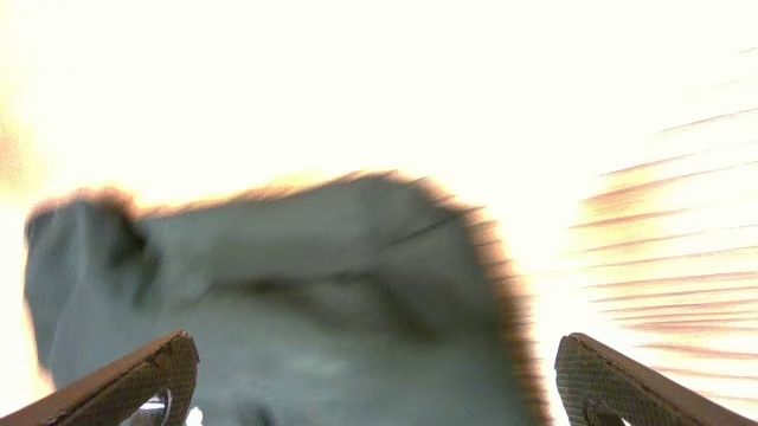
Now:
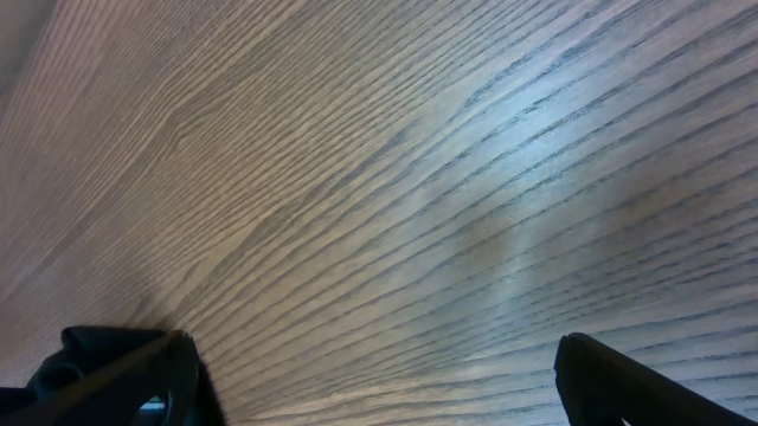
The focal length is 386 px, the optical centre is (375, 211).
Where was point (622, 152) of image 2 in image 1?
out of view
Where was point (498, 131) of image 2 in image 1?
out of view
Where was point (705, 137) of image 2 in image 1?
out of view
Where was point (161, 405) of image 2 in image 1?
on the gripper
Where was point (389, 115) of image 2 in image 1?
out of view
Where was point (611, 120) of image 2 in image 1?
out of view
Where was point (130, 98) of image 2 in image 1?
out of view
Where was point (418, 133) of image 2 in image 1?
out of view
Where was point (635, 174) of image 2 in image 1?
out of view
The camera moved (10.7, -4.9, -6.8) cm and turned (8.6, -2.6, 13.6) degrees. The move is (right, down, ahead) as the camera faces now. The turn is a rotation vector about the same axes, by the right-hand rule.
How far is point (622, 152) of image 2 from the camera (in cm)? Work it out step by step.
Match in image 1: out of view, so can't triangulate
Depth by eye ≈ 15.5 cm
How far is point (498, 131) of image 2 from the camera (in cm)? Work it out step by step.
Match in image 1: out of view, so can't triangulate
Depth by eye ≈ 17.5 cm
